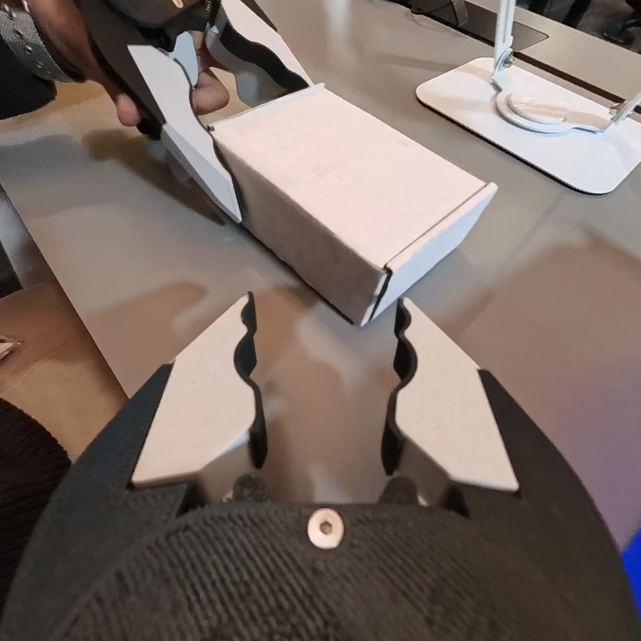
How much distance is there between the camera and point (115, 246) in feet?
0.702

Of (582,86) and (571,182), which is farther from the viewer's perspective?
(582,86)

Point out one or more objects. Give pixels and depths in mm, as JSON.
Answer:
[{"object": "white stand", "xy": [541, 121], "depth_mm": 303}]

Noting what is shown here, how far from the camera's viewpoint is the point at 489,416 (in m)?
0.073

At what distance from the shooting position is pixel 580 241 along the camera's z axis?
23.8 cm

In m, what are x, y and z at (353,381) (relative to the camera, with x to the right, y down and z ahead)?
(0.019, 0.036, 0.174)

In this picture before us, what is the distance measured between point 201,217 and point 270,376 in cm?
14.0

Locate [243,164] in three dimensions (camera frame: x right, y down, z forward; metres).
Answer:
(-0.046, -0.093, 0.180)

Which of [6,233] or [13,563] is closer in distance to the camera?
[13,563]

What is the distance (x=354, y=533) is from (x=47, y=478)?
0.765 feet

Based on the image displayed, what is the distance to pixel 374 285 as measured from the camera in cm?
15.3

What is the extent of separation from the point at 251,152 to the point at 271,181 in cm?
2.9

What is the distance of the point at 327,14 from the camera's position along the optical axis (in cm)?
43.3

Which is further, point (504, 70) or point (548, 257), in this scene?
point (504, 70)

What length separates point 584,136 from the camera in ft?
1.002

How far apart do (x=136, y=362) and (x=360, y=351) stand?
13.1 cm

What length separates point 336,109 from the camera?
0.707ft

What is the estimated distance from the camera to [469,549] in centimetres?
4.7
